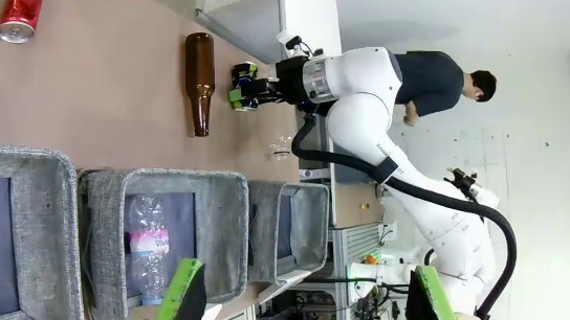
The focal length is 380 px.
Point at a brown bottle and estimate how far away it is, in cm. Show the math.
Position in the image: (200, 67)
Opposite edges: (185, 84), (214, 84)
Apparent size = 214 − 185 = 29 px
Actual size ≈ 5.2 cm
Distance = focal length × actual size ÷ apparent size = 380 × 5.2 ÷ 29 = 68.1 cm
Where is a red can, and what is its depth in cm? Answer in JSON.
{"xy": [18, 20], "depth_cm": 33.4}
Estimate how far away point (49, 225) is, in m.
0.369
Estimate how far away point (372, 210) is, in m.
2.642
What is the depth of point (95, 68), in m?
0.498
